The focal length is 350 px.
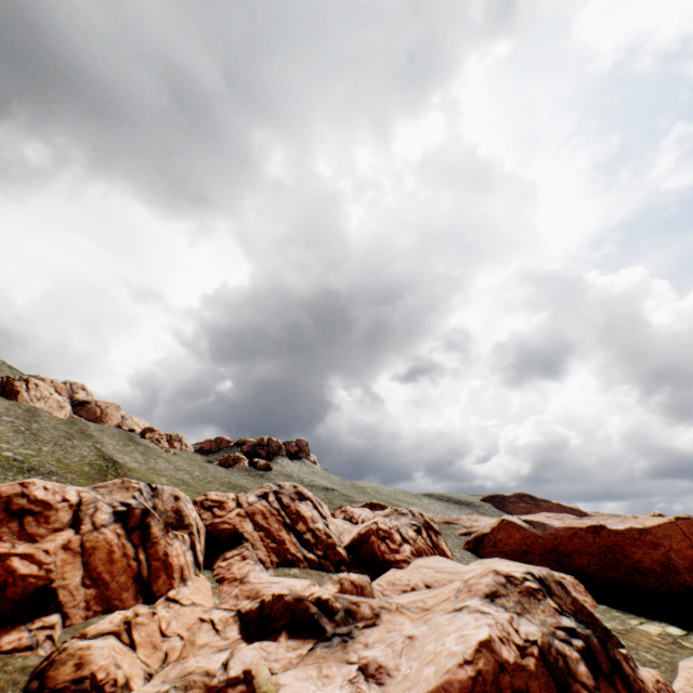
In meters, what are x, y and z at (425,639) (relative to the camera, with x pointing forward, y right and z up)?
(16.94, 3.84, -14.32)

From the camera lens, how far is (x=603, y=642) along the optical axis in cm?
1627

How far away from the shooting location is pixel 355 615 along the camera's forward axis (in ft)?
67.3

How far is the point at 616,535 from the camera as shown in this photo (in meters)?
42.6

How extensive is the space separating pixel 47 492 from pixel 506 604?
1085 inches

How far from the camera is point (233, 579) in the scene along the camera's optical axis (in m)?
26.2

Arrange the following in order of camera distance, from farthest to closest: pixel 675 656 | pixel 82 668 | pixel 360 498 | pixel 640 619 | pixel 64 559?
pixel 360 498 → pixel 640 619 → pixel 675 656 → pixel 64 559 → pixel 82 668

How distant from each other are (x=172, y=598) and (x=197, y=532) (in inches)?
283

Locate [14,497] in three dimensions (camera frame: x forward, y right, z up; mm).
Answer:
(20172, -19321, -8794)

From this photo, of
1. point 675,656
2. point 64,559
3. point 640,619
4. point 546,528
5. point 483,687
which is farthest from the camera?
point 546,528

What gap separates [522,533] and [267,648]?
40595mm

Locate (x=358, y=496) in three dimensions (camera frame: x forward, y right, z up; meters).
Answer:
(75.12, 2.70, -32.52)

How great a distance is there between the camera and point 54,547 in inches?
768

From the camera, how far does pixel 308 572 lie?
31312mm

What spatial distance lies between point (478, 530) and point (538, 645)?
155 ft

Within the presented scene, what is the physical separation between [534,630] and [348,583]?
1351 centimetres

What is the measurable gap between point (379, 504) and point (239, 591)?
41490mm

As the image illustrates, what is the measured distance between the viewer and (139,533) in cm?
2352

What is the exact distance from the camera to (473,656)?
13219mm

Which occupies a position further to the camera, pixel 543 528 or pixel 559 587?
pixel 543 528

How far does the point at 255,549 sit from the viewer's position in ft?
103

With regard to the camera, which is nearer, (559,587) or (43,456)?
(559,587)
